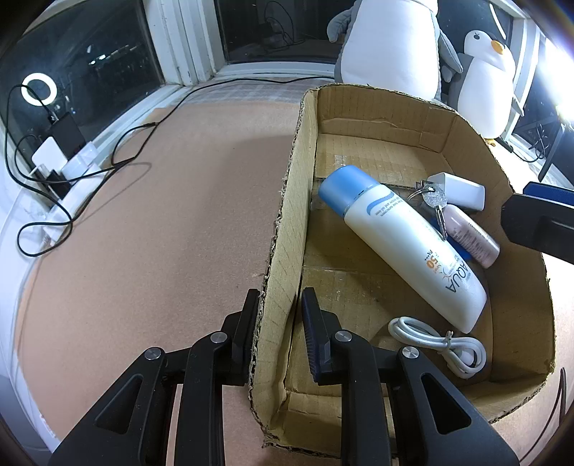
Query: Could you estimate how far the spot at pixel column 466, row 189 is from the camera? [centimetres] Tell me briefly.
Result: Around 12.8 cm.
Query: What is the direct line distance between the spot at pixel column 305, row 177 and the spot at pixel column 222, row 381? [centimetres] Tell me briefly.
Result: Best guess: 12.9 cm.
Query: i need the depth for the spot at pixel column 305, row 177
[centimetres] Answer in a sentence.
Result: That's 14.7 cm.
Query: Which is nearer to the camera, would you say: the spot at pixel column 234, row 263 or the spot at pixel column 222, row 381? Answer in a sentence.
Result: The spot at pixel column 222, row 381 sits closer.
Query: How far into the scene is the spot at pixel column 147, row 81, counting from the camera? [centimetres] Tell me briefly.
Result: Maybe 33.0 cm.
